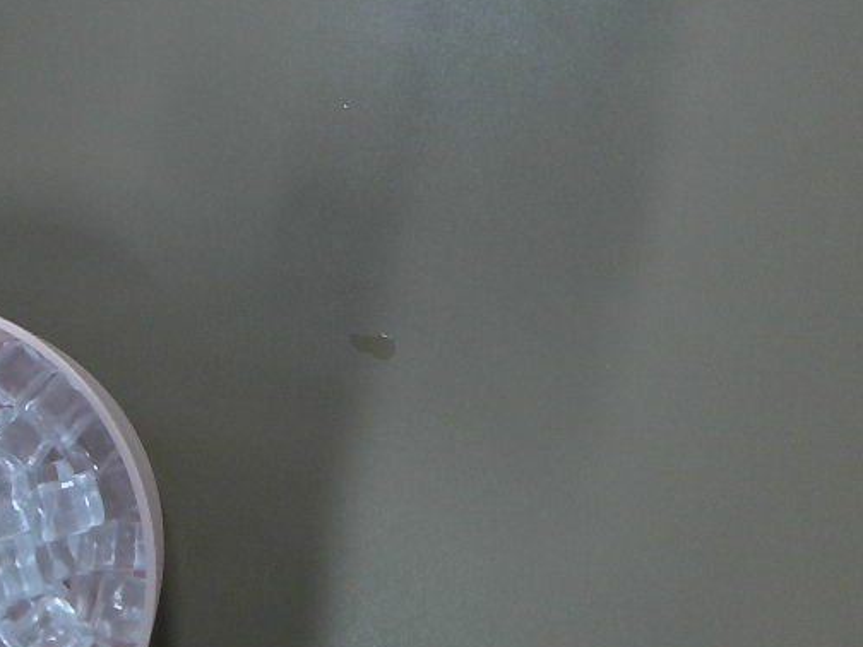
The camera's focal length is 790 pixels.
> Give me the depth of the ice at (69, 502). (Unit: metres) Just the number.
0.32
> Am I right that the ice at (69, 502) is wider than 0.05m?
Nope
